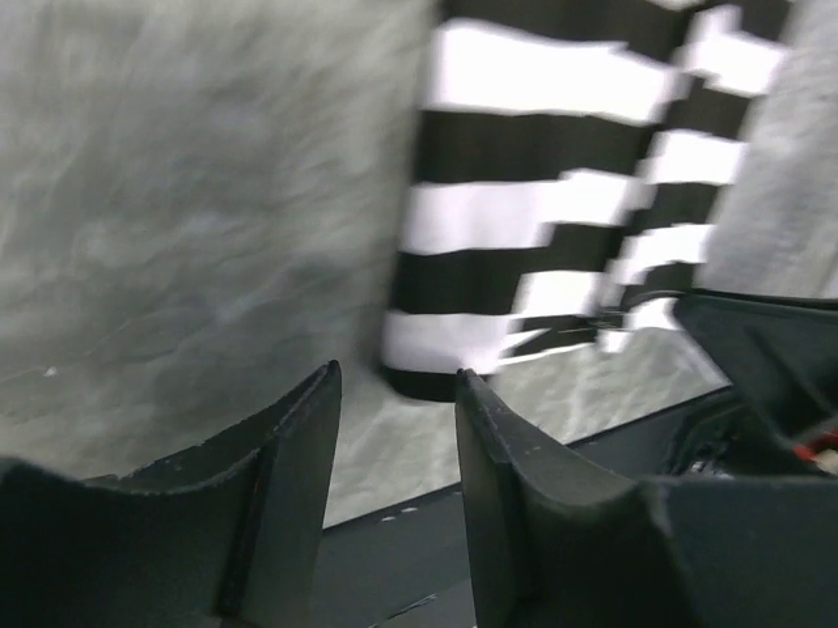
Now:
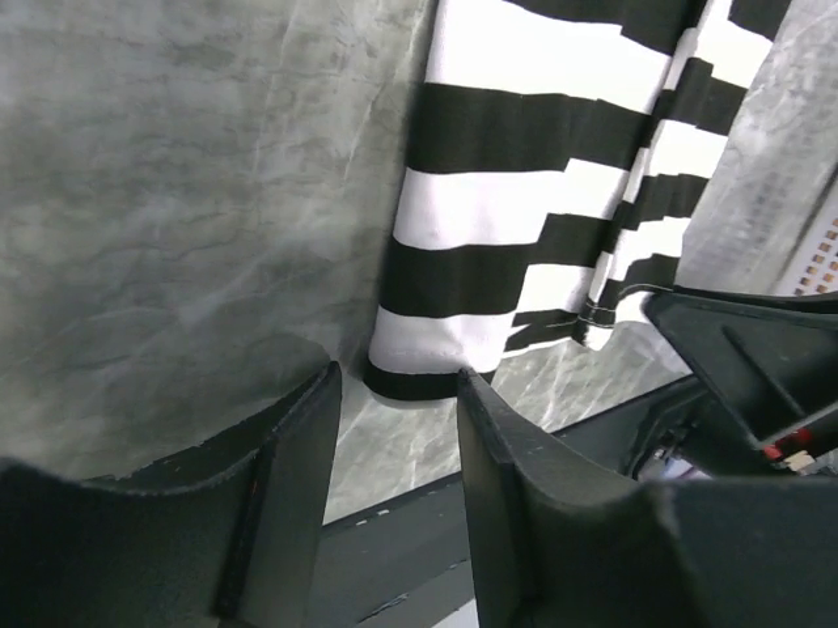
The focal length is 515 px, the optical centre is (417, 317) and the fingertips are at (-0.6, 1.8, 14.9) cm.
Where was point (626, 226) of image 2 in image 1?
[631, 233]
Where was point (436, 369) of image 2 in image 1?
[441, 368]
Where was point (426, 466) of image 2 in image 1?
[448, 466]
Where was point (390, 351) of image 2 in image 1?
[398, 350]
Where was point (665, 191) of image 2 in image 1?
[671, 198]
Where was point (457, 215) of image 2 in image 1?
[455, 222]
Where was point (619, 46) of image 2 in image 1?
[611, 64]
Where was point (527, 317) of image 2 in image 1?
[538, 321]
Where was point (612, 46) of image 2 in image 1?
[604, 64]
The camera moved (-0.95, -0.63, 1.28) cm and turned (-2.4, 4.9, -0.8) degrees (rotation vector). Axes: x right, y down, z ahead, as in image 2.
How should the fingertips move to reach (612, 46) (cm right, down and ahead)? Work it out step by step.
Same point in image 1: (604, 64)
Lens distortion: small
Without the rotation = (604, 64) rotated by (2.4, -4.9, 0.8) degrees = (563, 46)
Parallax in x = 563 − 612 = -49 px
Pixels from centre = 563 − 417 = 146 px
Depth = (focal length × move right − pixels from centre × move ahead) ÷ parallax = (515 × (-0.95) − 146 × 1.28) ÷ (-49) = (-489.25 − 186.88) ÷ (-49) = -676.13 ÷ (-49) = 13.8 cm
Right of the camera ≈ 5.3 cm
Down from the camera ≈ -7.4 cm
Offset = (right, down, depth) − fingertips = (5.3, -7.4, 13.8) − (-0.6, 1.8, 14.9) = (5.9, -9.2, -1.1) cm
Would the fingertips close on that exact spot? no
